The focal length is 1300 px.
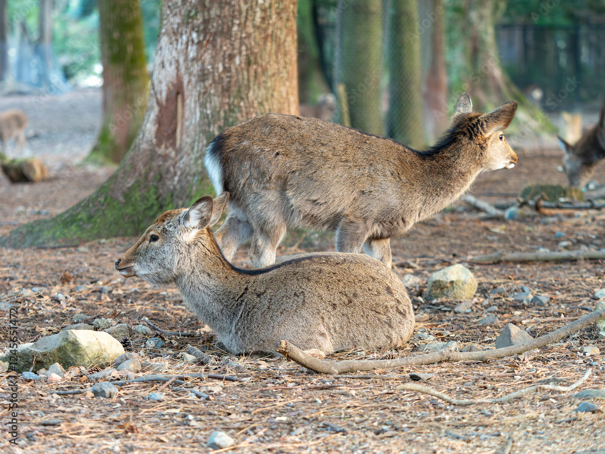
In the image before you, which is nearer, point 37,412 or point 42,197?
point 37,412

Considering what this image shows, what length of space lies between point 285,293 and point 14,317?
258cm

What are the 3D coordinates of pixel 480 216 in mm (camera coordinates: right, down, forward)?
(2672, -159, 19469)

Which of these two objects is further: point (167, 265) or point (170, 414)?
point (167, 265)

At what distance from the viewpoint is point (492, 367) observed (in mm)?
8031

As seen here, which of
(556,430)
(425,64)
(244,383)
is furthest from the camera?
(425,64)

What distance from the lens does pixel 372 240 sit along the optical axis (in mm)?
12781

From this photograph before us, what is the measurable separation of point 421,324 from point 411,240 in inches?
259

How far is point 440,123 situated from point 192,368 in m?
29.8

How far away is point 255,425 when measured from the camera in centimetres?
632

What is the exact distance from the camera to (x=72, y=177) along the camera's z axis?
93.8 ft

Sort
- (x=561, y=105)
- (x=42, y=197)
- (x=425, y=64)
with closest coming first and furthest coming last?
(x=42, y=197) → (x=425, y=64) → (x=561, y=105)

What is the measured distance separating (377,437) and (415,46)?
94.7ft

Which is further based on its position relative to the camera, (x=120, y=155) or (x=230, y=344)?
(x=120, y=155)

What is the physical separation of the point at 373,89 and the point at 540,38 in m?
33.1

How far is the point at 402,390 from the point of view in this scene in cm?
706

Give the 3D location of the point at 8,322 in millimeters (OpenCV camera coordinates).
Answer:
(-2296, 745, 10148)

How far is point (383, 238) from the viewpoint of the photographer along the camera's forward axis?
12.8 m

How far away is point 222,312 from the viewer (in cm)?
940

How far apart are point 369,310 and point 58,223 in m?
8.33

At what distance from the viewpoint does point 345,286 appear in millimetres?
9187

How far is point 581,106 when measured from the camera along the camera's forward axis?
197 feet

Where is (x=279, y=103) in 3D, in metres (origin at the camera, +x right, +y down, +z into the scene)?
(-0.27, -1.45, 15.26)
